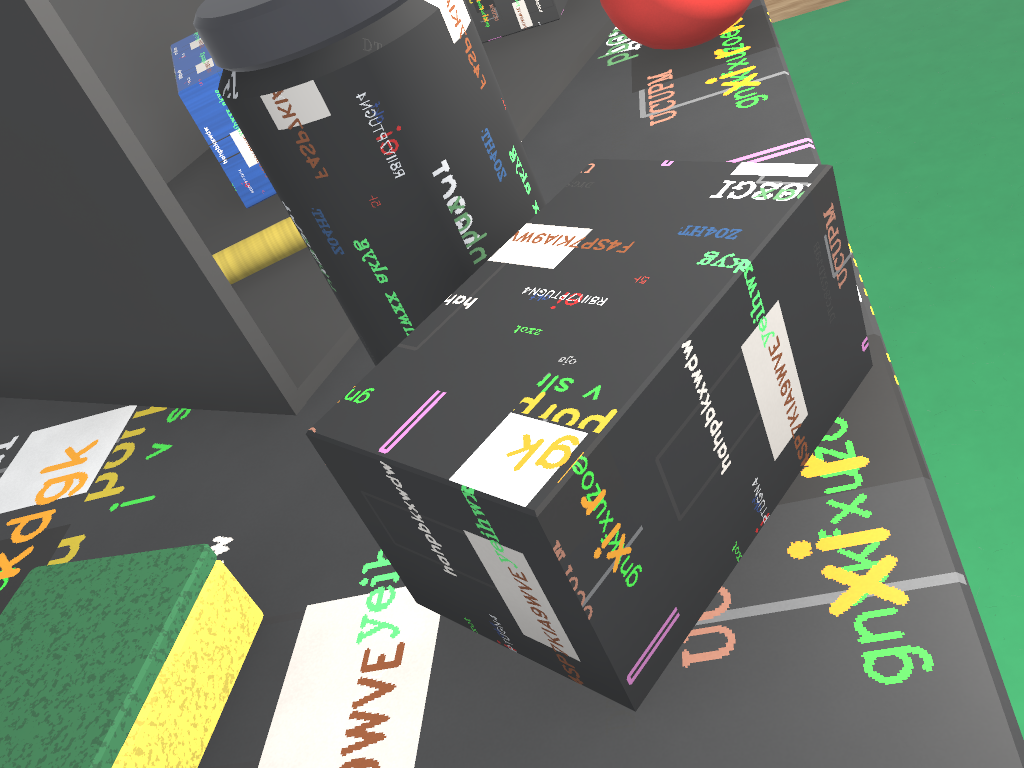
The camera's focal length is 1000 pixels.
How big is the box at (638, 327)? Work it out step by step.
Physical span ≈ 14.3 cm
Edge pixels: (442, 614), (751, 163)
Apparent span = sqrt((751 - 442)^2 + (614 - 163)^2) = 547 px
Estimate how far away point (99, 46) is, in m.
0.599
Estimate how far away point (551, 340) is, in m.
0.231
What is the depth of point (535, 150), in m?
0.486
